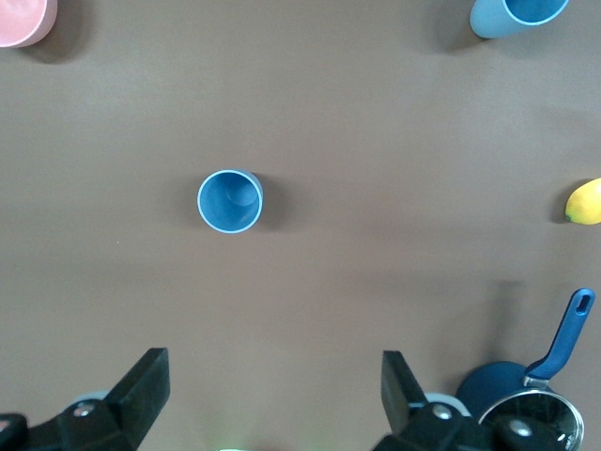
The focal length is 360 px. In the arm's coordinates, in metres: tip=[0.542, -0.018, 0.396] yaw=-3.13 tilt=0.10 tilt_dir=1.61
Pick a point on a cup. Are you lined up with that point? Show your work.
Cup: at (230, 194)
Where the gripper would land: (292, 210)
Error right in the picture ≈ -0.092 m
Error up in the picture ≈ 0.026 m
Picture right, in the arm's axes = (cos(yaw), sin(yaw)) = (cos(-3.13), sin(-3.13)) = (-1.000, -0.012)
Picture up, in the arm's axes = (-sin(yaw), cos(yaw)) = (0.012, -1.000)
Move = error right × picture right + error up × picture up = -0.092 × (-1.000, -0.012) + 0.026 × (0.012, -1.000) = (0.092, -0.025) m
New position = tip + move = (0.542, -0.018) + (0.092, -0.025) = (0.634, -0.043) m
Length of the move = √(0.092² + (-0.025)²) = 0.095 m
Lined up (within 0.02 m)? 0.095 ≥ 0.02, so no
